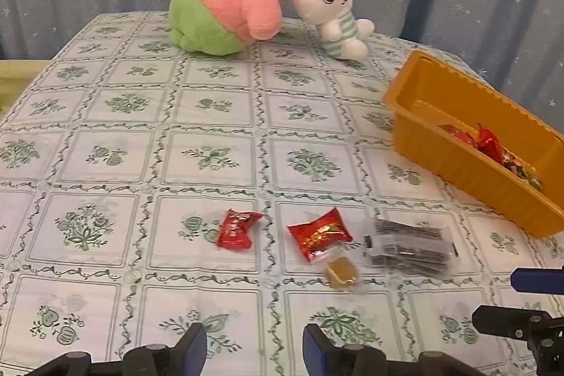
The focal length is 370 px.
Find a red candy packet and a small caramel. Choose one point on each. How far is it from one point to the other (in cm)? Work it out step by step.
Red candy packet: at (236, 223), depth ≈ 26.8 cm
Small caramel: at (342, 274), depth ≈ 26.1 cm
Offset in the image plane ≈ 8.6 cm
Depth offset = 26.8 − 26.1 = 0.7 cm
Total distance = √(offset in the image plane² + depth offset²) = √(8.6² + 0.7²) = 8.6 cm
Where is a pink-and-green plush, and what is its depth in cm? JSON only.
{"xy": [225, 5], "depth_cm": 38.6}
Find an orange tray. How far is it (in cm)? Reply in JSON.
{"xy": [429, 93], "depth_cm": 44.4}
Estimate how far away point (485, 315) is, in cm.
19.5
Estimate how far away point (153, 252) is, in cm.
26.6
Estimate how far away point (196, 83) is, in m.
0.411
